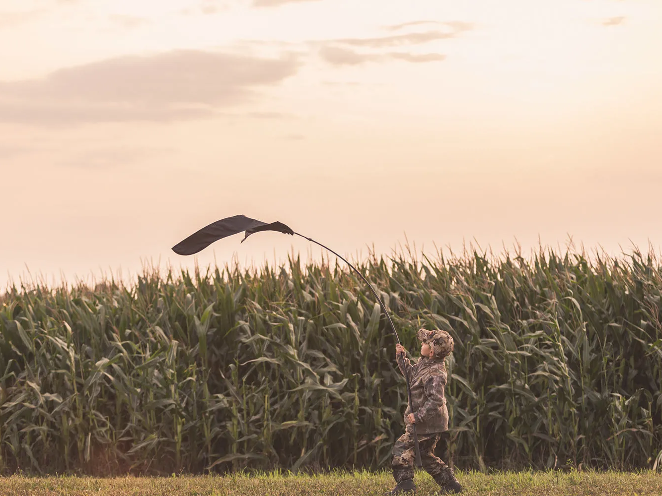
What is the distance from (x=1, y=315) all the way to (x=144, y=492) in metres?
7.13

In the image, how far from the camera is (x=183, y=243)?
15.4 meters

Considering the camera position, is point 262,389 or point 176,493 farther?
point 262,389

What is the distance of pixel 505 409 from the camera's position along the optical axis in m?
21.3

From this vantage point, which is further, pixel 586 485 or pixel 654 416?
pixel 654 416

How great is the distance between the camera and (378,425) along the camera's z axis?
68.4ft

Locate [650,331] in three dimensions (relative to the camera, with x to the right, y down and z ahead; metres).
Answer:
(4.64, 1.21, 22.90)

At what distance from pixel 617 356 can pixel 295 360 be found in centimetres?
472

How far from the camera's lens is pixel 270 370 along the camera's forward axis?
71.5 feet

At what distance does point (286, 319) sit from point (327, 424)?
176 cm

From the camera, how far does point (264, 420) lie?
827 inches

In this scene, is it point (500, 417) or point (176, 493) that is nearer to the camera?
point (176, 493)

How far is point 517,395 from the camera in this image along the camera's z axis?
21295 mm

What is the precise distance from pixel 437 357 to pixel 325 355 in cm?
644

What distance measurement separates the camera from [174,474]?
2049 centimetres

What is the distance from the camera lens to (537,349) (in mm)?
21155

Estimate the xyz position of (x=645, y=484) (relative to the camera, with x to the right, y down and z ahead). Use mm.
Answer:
(3571, 2689, 17863)

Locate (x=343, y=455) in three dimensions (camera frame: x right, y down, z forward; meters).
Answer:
(0.18, 2.83, 21.50)

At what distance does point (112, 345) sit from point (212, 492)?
5808 millimetres

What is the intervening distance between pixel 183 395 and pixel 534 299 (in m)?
5.48

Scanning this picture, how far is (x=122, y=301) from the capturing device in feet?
80.6
